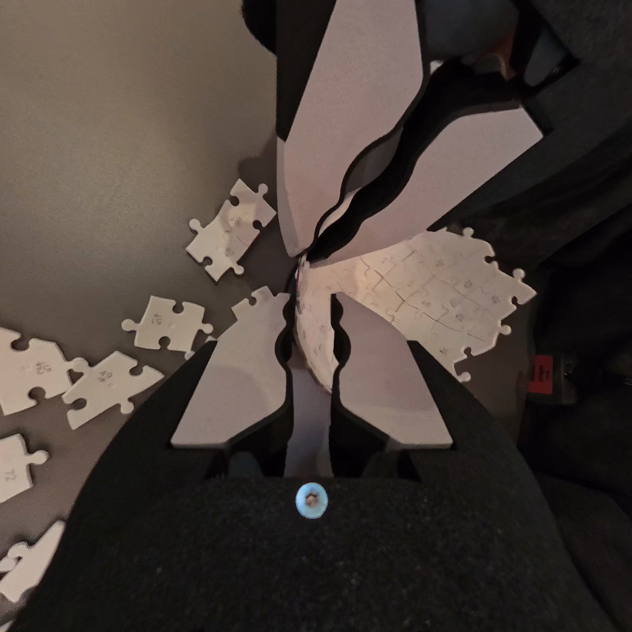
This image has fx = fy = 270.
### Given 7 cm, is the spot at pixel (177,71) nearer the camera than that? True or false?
false

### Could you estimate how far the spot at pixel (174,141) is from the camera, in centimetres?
14.3 cm

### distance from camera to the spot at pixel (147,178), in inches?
5.4 in

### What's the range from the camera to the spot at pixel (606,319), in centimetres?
30.3 cm

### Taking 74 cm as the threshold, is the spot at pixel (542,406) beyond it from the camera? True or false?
false

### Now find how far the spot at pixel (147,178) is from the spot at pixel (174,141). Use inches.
1.0 in

